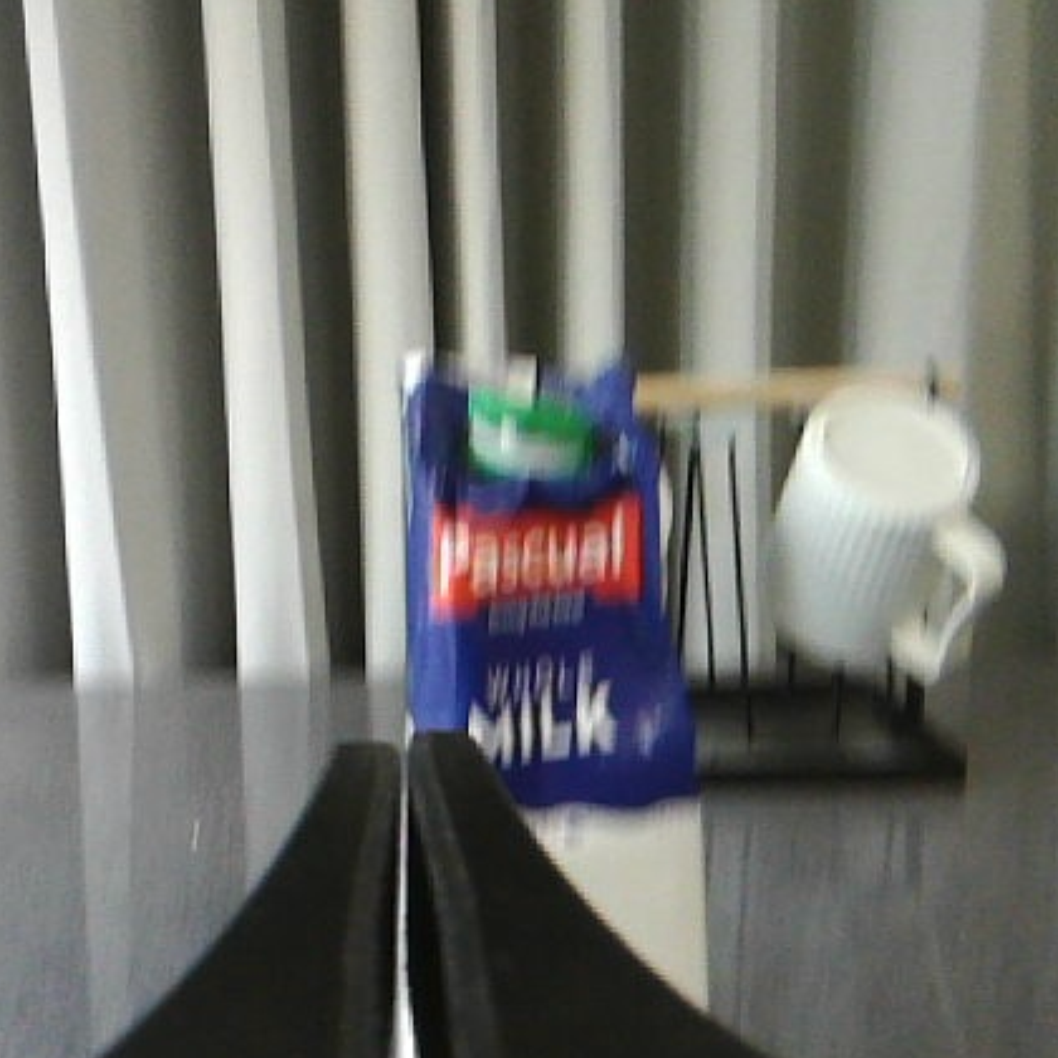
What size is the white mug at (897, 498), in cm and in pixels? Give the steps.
Real span ≈ 13.4 cm
Edge pixels: (867, 672), (916, 391)
Apparent span = √((916 - 867)² + (672 - 391)²) = 285 px
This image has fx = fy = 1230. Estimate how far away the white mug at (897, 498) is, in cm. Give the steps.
Depth = focal length · real span / apparent span = 1230 · 13.4 / 285 = 57.8 cm
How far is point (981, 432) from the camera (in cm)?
76.0
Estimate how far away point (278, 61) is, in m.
0.718
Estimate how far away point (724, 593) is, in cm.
71.0
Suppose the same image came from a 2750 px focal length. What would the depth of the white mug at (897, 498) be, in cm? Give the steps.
Depth = focal length · real span / apparent span = 2750 · 13.4 / 285 = 129.3 cm
